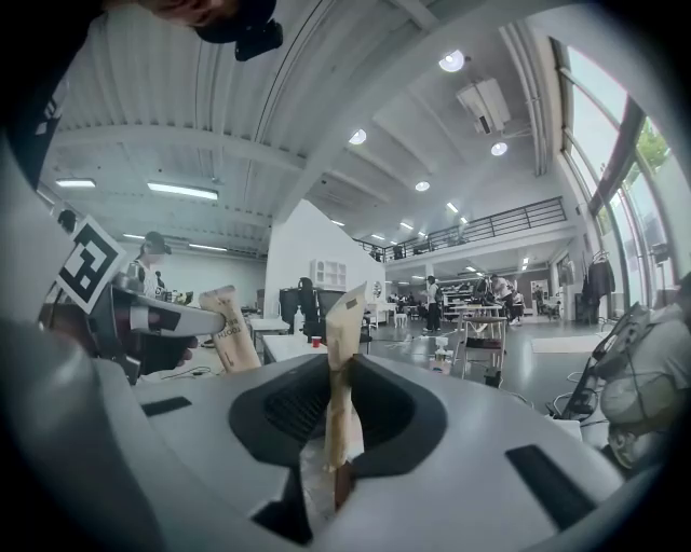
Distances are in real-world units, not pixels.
Measure the spot at (364, 230) to the spot at (246, 278), straight line.
Around 6.03m.
How much is the distance from the spot at (371, 314) to the spot at (369, 304)?
Approximately 0.30m.
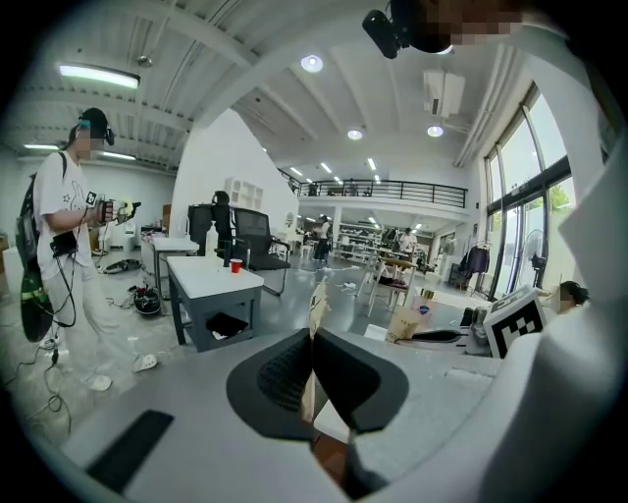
Measure the spot at (385, 149) to the spot at (282, 117), straight line.
Around 4.40m.
How much is the distance from the spot at (272, 171) to the spot at (391, 198)?
Approximately 4.08m.
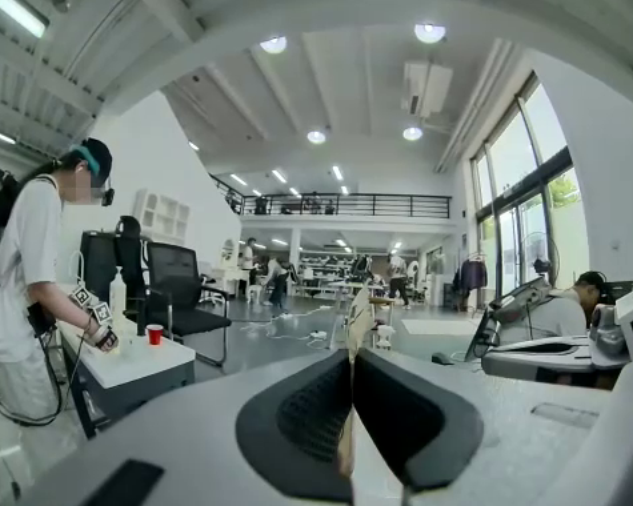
Measure the spot at (320, 91) to the spot at (219, 370), straight line.
Around 6.19m.
How much is the distance from the spot at (224, 362) to the spot at (179, 160)?
Approximately 3.50m.
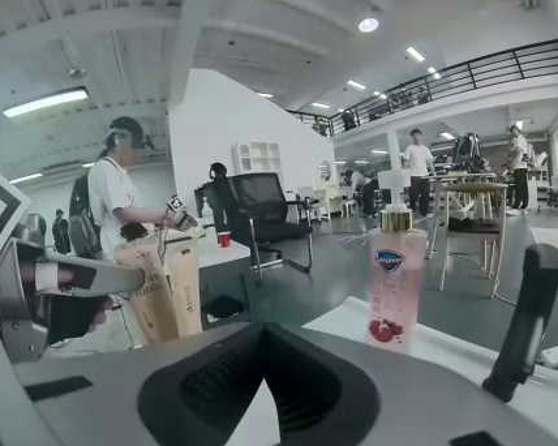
Measure the spot at (153, 85) to the spot at (413, 327), straight line.
Around 3.47m.
How much is the distance from the spot at (292, 174) to the spot at (116, 99)?
Approximately 3.55m.
